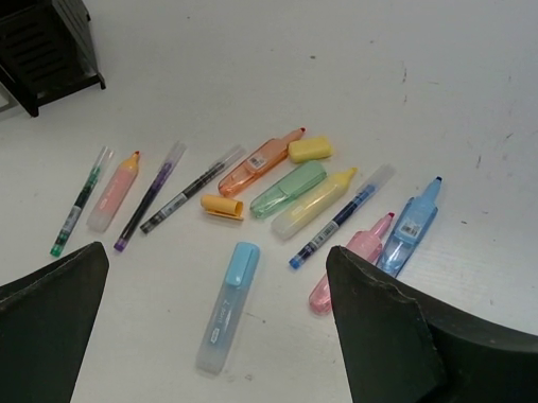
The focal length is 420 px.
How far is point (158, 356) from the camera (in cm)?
37.2
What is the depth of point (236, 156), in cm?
46.0
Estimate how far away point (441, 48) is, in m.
0.478
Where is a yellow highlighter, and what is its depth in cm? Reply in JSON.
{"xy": [331, 190], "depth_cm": 40.4}
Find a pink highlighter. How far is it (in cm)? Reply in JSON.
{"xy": [364, 244], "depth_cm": 37.1}
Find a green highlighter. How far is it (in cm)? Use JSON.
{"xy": [308, 175], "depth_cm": 41.8}
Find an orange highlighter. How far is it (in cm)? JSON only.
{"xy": [272, 153], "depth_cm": 44.0}
